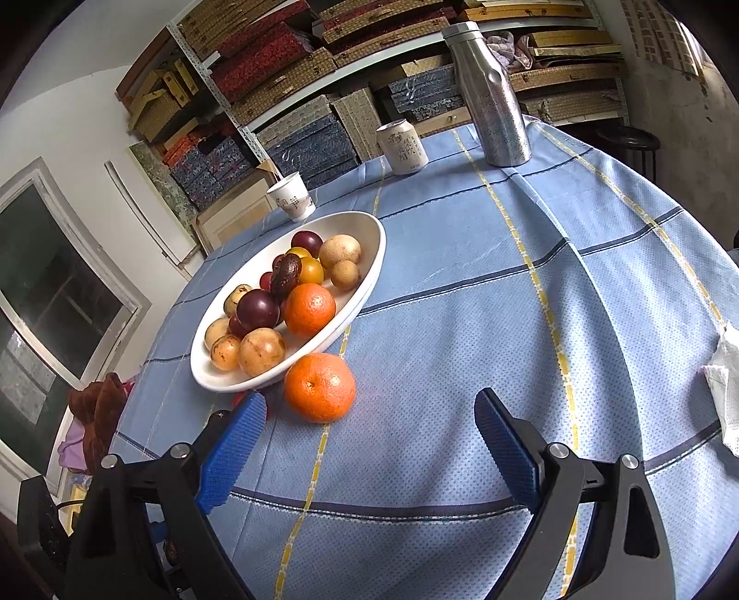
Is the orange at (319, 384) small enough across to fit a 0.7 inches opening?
No.
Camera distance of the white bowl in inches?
~11.9 inches.
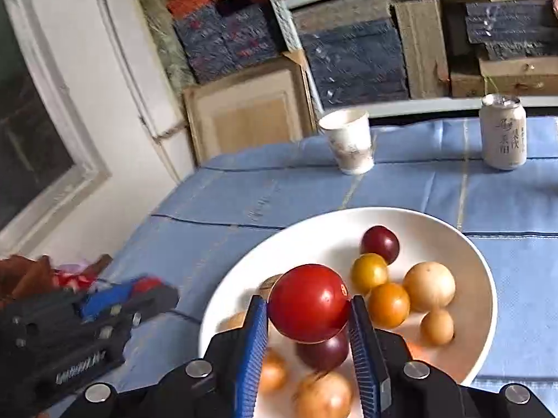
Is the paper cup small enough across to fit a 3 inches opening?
Yes.
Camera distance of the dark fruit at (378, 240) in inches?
~12.5 inches.
